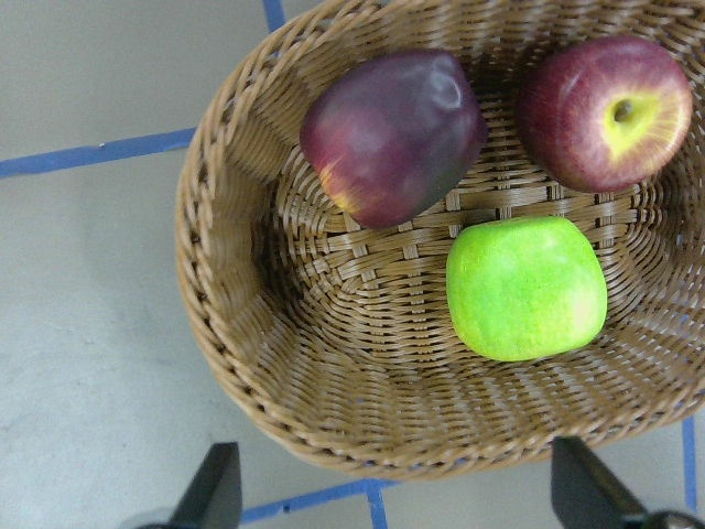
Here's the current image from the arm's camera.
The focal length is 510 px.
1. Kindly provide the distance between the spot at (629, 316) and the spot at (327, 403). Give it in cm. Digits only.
21
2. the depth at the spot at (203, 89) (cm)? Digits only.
28
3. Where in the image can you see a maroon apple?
(390, 131)
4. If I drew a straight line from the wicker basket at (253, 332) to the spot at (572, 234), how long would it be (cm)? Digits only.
17
